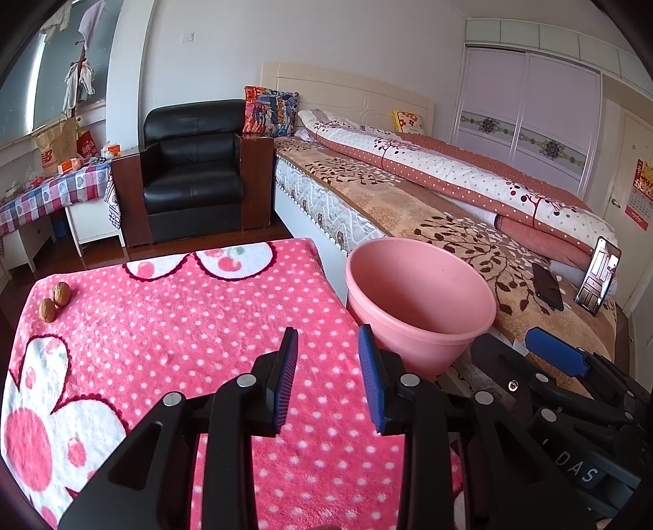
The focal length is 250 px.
**what is distance of the spot at pixel (306,72) to the camera
(A) 1.489 m
(B) 3.150 m**
A

**What is the distance between the camera and the spot at pixel (145,274)?
(A) 0.185 m
(B) 0.296 m**
B

**Which is at less depth: the spot at pixel (462,306) or the spot at pixel (360,399)?
(A) the spot at pixel (360,399)
(B) the spot at pixel (462,306)**
A

